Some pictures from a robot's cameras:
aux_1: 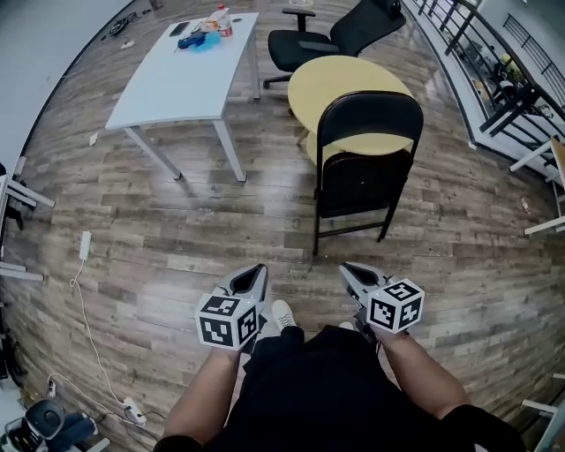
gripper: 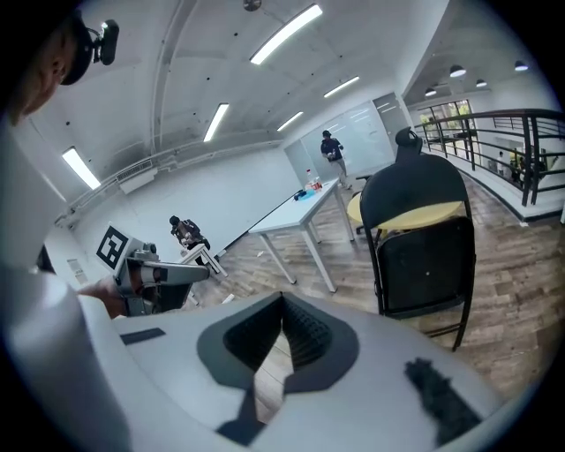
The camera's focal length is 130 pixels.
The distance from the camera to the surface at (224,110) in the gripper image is 1.99 m.
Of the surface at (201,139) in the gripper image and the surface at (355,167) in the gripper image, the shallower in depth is the surface at (201,139) in the gripper image.
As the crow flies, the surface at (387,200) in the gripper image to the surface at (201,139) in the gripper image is 4.99 m.
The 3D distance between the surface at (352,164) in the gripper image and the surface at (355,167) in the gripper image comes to 0.18 m.
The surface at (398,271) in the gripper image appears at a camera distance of 0.41 m.
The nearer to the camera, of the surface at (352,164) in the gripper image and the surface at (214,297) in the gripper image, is the surface at (214,297) in the gripper image.
